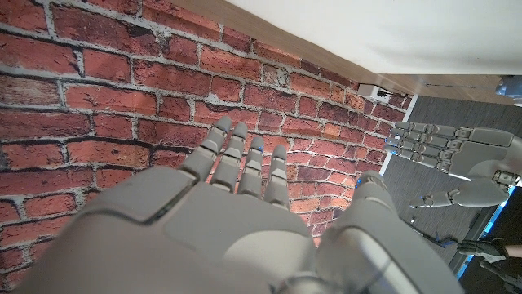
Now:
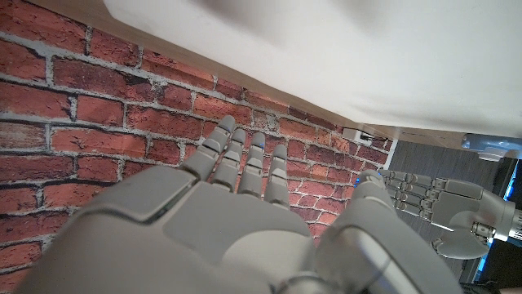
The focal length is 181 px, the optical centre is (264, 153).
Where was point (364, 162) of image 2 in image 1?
[379, 121]
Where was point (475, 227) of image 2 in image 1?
[498, 175]
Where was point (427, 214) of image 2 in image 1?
[445, 165]
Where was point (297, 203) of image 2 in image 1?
[307, 163]
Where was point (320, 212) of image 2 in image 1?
[330, 172]
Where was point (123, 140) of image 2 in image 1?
[133, 98]
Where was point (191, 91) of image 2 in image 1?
[196, 43]
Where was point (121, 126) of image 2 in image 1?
[129, 82]
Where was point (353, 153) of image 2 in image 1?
[368, 113]
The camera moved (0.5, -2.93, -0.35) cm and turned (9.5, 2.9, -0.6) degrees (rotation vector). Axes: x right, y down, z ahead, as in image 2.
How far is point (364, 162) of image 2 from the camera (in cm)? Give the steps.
In image 1: (379, 121)
Lens distortion: small
With the camera's turn undone = (379, 121) rotated by (-9.5, -2.9, 0.6) degrees = (365, 153)
Disparity in y = 153 − 162 = -9 px, too small to triangulate
Depth by eye ≈ 99.1 cm
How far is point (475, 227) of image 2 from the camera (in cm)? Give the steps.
In image 1: (498, 175)
Lens distortion: small, but non-square pixels can throw off triangulation
Depth by eye ≈ 32.5 cm
